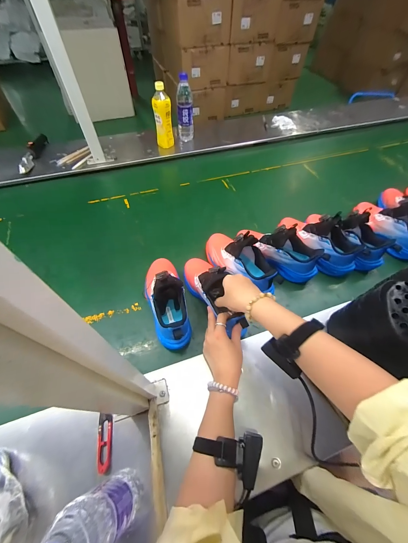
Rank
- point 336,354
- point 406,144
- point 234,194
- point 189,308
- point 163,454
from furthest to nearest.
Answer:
point 406,144
point 234,194
point 189,308
point 163,454
point 336,354

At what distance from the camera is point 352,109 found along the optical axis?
1.415 metres

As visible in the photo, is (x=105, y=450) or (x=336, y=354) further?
(x=105, y=450)

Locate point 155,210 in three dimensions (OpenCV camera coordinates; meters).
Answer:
(-0.168, -0.213, 0.775)

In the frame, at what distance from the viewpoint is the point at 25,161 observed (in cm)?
85.0

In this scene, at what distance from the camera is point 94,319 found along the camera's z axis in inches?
21.31

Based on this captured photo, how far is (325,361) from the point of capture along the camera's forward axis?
30.9 cm

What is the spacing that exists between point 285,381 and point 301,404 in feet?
0.152

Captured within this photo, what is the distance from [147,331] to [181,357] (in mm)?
100

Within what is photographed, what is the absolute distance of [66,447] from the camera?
15.80 inches

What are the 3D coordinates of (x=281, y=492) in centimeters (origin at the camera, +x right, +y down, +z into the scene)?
(16.2, 46.7, 46.8)

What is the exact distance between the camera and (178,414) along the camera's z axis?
0.427 m

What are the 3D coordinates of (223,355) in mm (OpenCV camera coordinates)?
(36, 154, 408)

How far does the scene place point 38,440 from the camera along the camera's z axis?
400 millimetres

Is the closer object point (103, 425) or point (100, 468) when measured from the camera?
point (100, 468)

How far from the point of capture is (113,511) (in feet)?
0.808

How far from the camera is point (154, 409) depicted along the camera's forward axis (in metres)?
0.412

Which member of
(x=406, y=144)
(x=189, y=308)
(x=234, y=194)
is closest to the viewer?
(x=189, y=308)

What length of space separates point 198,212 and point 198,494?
69.4 centimetres

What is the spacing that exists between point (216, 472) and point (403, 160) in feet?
4.929

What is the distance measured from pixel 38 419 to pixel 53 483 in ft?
0.348

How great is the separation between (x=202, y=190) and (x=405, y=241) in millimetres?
659

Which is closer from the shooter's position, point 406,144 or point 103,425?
point 103,425
